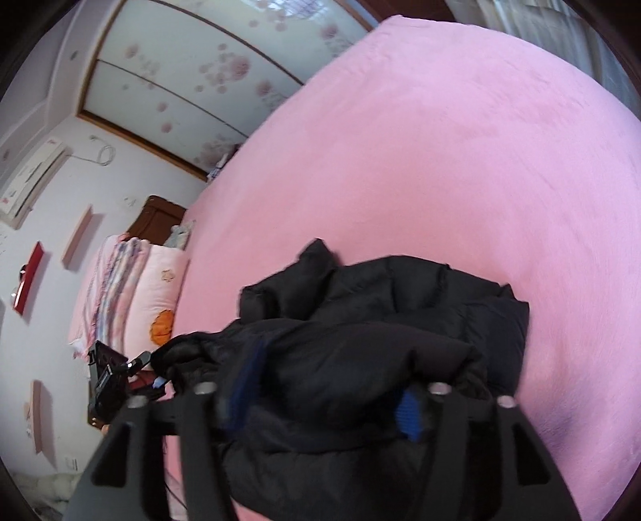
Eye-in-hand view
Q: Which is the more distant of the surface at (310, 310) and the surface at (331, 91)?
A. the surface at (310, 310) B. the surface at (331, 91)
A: B.
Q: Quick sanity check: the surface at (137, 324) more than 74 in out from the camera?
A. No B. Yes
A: A.
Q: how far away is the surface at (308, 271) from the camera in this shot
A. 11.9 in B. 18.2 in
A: A.
